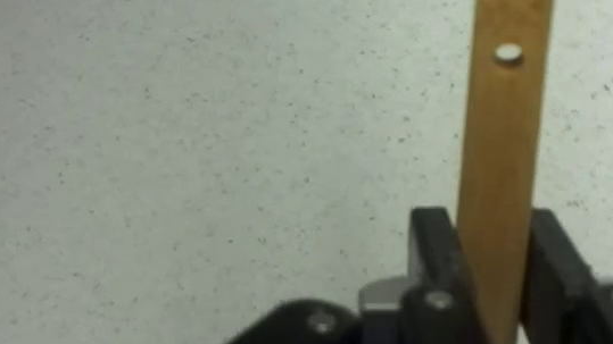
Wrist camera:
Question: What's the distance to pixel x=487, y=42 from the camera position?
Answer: That's 14.2 cm.

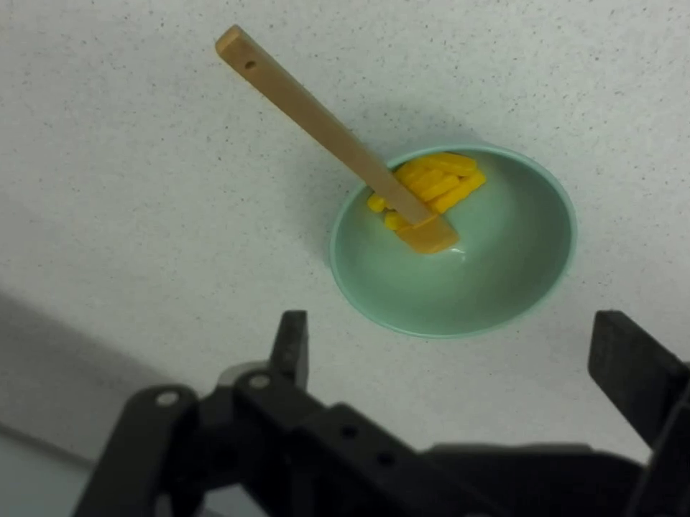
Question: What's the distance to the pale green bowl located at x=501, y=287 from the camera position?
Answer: That's 43.8 cm.

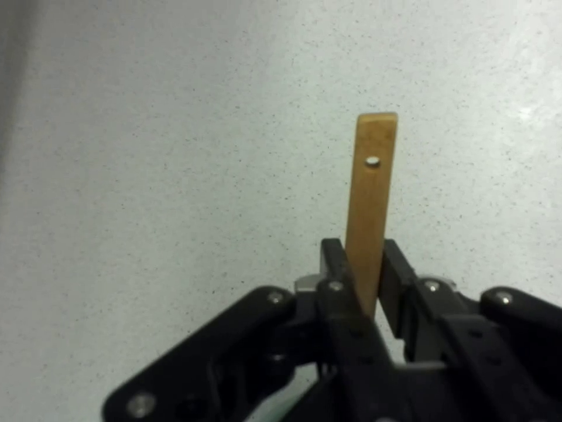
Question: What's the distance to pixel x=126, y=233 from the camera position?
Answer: That's 42.5 cm.

